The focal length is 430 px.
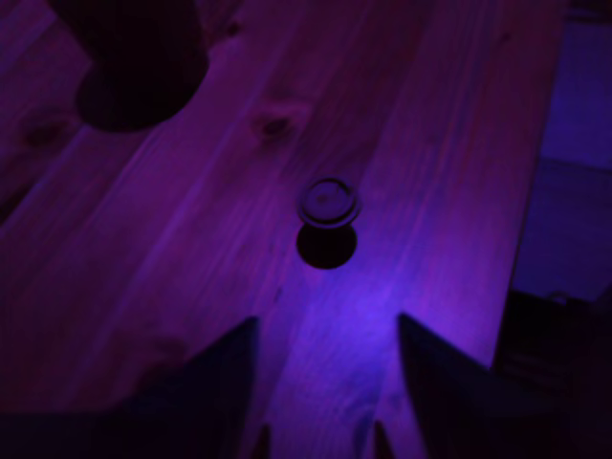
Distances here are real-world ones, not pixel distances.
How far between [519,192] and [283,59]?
0.575 feet

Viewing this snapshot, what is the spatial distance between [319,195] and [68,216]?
0.15 m

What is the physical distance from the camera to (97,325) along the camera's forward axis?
217 millimetres

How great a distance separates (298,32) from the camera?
309 mm

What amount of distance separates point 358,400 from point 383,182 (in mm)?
117

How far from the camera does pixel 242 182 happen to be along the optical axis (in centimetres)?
25.2

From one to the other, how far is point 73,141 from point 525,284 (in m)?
0.99

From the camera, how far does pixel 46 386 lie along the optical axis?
20.4cm

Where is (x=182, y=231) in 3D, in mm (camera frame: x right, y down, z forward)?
(-70, -1, 239)

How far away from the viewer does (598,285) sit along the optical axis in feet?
3.21

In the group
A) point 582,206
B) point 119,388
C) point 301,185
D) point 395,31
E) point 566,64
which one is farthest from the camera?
point 566,64

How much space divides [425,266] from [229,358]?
14.1 centimetres

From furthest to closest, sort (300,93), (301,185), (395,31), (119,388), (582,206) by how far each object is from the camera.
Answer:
1. (582,206)
2. (395,31)
3. (300,93)
4. (301,185)
5. (119,388)

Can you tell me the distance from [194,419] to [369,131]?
0.21 metres

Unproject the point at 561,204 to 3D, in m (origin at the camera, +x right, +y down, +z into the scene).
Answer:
(0.634, -0.073, 1.088)

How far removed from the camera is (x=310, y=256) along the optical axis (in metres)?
0.23

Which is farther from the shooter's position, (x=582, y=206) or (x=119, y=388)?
(x=582, y=206)

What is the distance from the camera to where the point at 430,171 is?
0.802 feet

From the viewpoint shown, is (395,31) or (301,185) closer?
(301,185)

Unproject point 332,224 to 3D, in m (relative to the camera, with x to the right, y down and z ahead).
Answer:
(0.011, -0.004, 0.203)

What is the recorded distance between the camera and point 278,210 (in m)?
0.24

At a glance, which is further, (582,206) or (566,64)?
(566,64)

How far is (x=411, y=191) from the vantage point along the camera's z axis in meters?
0.24
